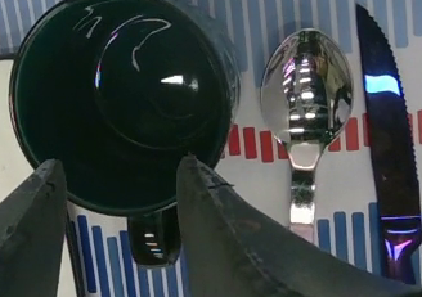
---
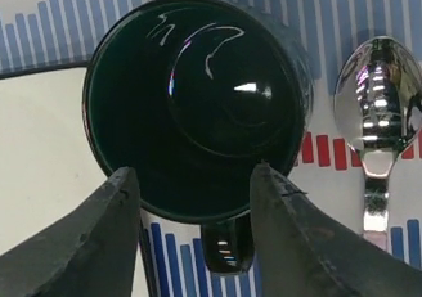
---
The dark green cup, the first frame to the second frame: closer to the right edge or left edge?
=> Right edge
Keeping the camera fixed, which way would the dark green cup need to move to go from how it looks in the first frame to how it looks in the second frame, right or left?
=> Right
